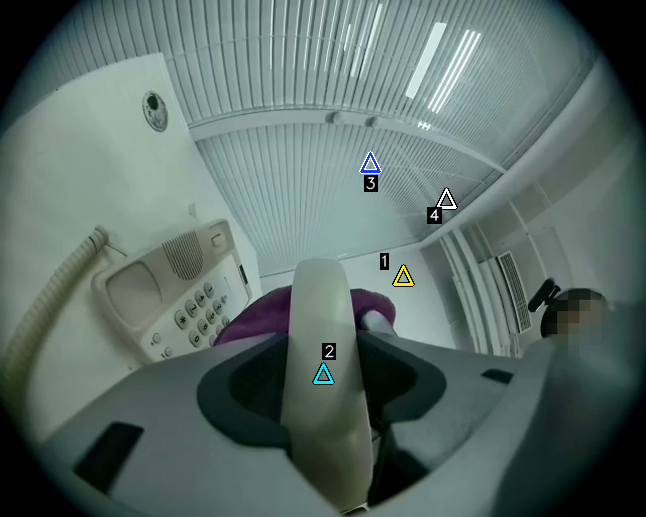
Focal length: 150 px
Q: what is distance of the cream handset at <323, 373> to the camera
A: Approximately 7.5 centimetres.
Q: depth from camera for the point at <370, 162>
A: Approximately 48.1 centimetres.
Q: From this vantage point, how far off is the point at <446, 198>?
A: Approximately 86.3 centimetres.
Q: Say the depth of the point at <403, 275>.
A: Approximately 150.1 centimetres.
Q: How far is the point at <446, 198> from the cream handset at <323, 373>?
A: Approximately 125.1 centimetres.
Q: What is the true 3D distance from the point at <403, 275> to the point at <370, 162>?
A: Approximately 132.1 centimetres.
